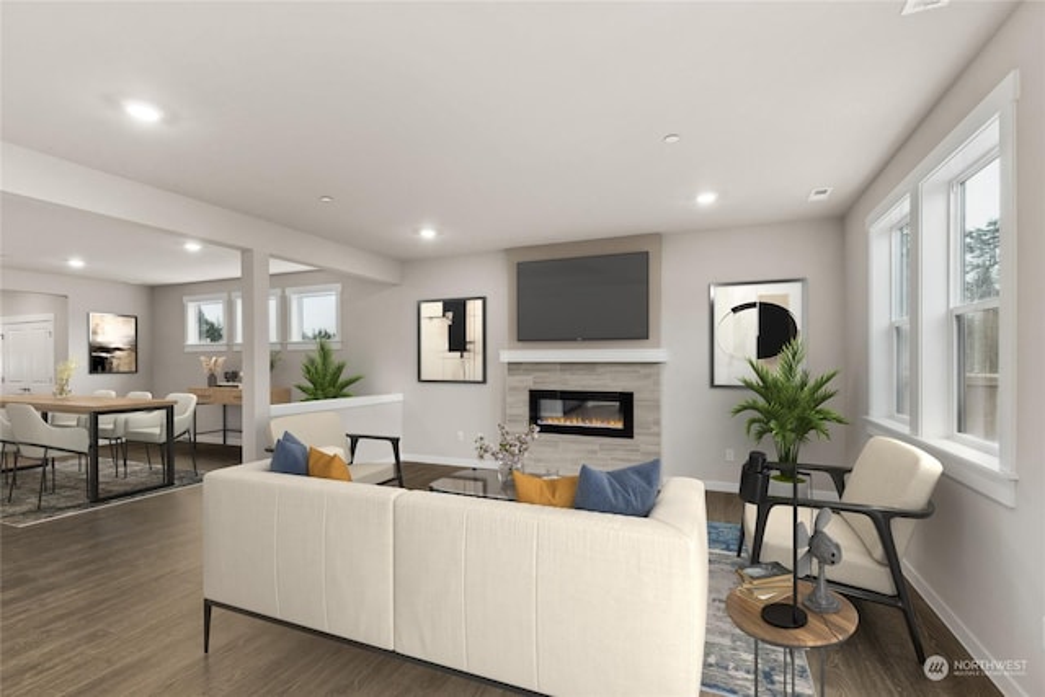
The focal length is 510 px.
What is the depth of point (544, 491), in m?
1.90
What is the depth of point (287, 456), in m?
2.36
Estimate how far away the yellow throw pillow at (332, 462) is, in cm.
235.2
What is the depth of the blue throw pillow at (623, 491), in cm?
178.5
